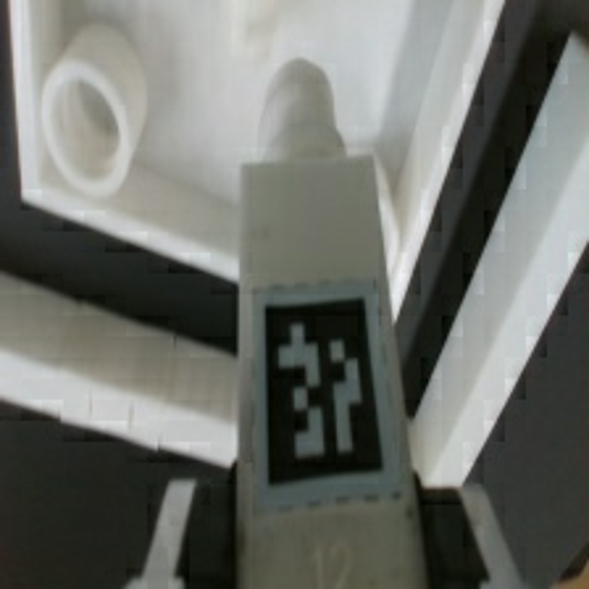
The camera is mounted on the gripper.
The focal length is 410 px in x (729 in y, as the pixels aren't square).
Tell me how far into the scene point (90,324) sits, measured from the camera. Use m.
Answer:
0.223 m
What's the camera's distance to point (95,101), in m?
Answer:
0.184 m
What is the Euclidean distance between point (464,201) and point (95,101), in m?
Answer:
0.175 m
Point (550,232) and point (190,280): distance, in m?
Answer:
0.174 m
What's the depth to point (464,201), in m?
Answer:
0.209 m
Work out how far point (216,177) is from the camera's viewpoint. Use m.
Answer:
0.198 m
